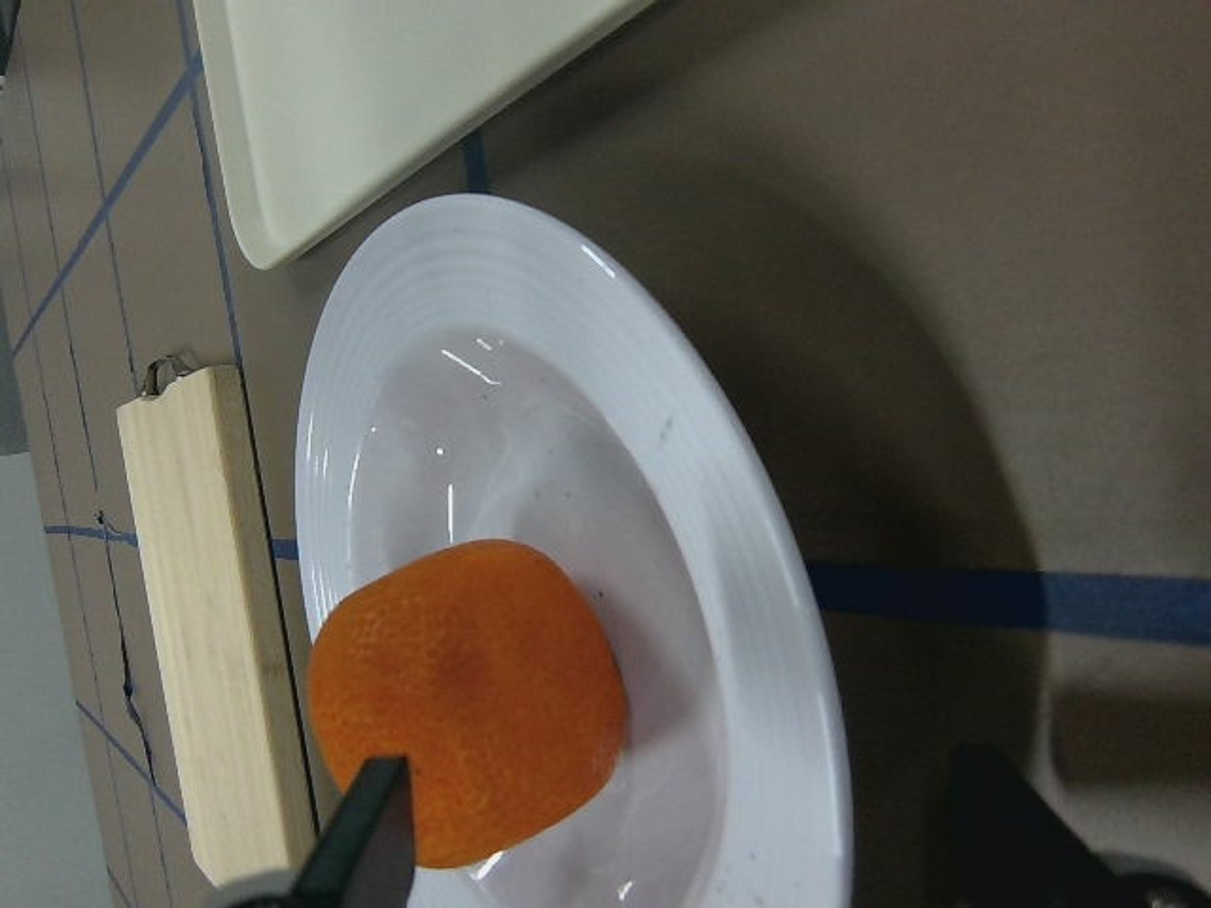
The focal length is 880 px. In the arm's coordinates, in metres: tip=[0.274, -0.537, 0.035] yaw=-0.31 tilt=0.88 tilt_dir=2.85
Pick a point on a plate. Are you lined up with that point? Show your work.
Plate: at (502, 388)
Spot straight below the gripper: (724, 748)
Error right in the image ≈ -0.080 m
Error up in the image ≈ 0.067 m
Image right, in the arm's axes = (cos(yaw), sin(yaw)) = (cos(-0.31), sin(-0.31)) = (0.952, -0.305)
Image up, in the arm's axes = (-sin(yaw), cos(yaw)) = (0.305, 0.952)
Move = error right · image right + error up · image up = -0.080 · (0.952, -0.305) + 0.067 · (0.305, 0.952) = (-0.056, 0.088) m
New position = tip + move = (0.274, -0.537) + (-0.056, 0.088) = (0.218, -0.449) m
Length of the move = √((-0.056)² + 0.088²) = 0.104 m
Lined up (within 0.02 m)? 0.104 ≥ 0.02, so no
